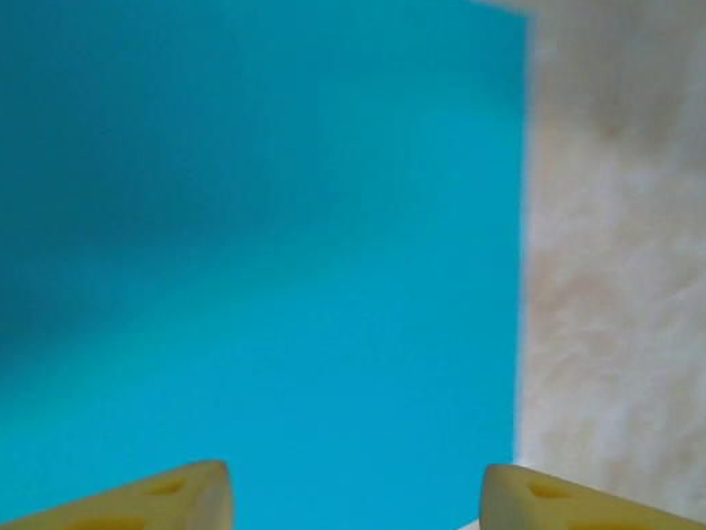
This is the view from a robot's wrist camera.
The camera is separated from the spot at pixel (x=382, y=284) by 0.171 metres.
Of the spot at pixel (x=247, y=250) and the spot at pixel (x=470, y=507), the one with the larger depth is the spot at pixel (x=470, y=507).
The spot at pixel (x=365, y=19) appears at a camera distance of 0.160 metres.
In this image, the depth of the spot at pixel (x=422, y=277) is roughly 0.181 metres.
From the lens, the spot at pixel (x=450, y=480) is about 0.197 metres away.
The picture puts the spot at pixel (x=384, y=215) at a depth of 0.170 metres.
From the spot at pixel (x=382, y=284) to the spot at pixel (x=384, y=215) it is 0.022 metres.
